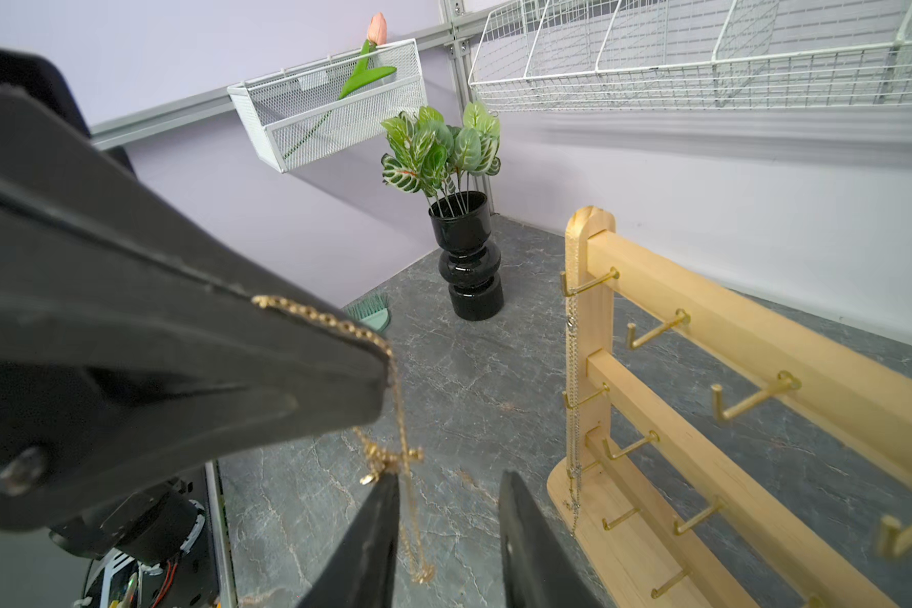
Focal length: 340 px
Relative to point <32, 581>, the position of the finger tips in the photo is higher.
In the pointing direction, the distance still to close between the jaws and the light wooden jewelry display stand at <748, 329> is 45 mm.
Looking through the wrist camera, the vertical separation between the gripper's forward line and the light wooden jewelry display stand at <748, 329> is 23 mm up.
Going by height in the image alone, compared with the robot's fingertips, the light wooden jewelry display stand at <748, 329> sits higher.
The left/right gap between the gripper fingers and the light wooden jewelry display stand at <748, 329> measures 108 mm to the right.
